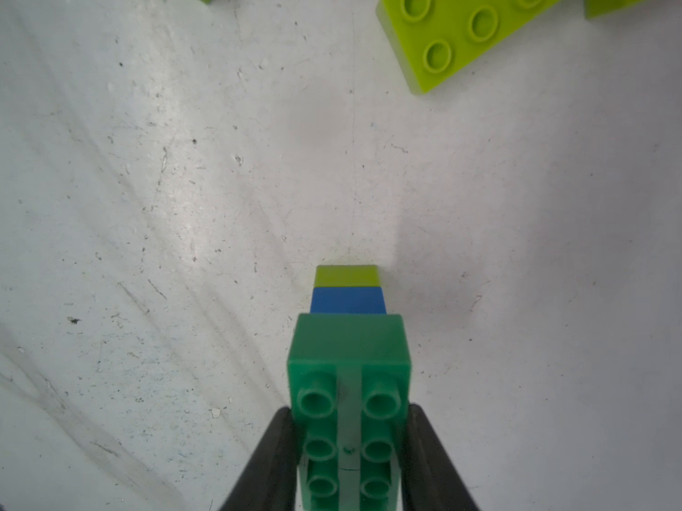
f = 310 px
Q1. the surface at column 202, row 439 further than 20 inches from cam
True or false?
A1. false

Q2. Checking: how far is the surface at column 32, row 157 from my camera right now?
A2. 5.3 inches

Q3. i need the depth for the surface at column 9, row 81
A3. 4.8 inches

